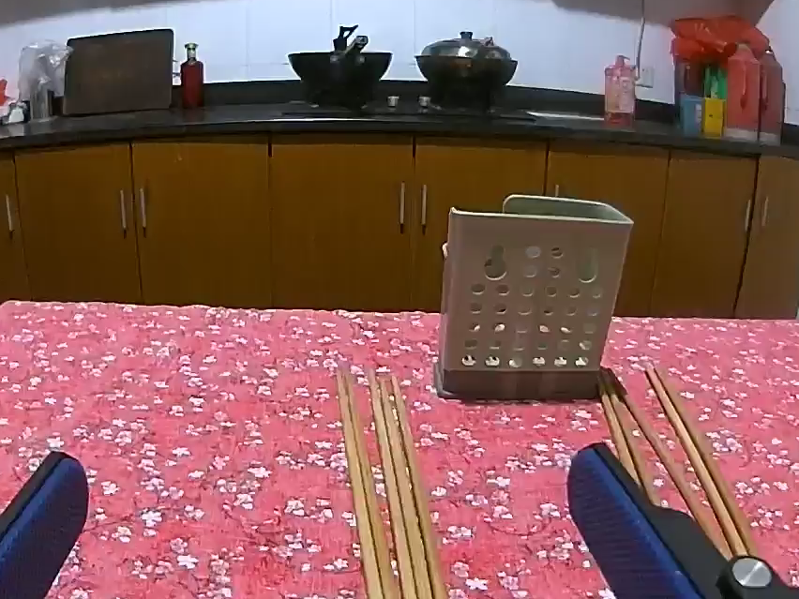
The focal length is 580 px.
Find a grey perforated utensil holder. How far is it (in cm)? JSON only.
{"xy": [535, 268], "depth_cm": 38.3}
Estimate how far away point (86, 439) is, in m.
0.36
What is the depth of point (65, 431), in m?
0.37
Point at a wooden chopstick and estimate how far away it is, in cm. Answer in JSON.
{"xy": [400, 408], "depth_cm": 40.8}
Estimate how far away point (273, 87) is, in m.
1.96
